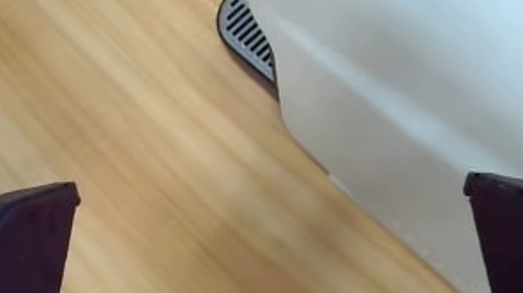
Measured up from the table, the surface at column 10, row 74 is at 0.0 inches.
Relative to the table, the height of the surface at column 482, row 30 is 7.5 inches.
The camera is 13.1 inches above the table.
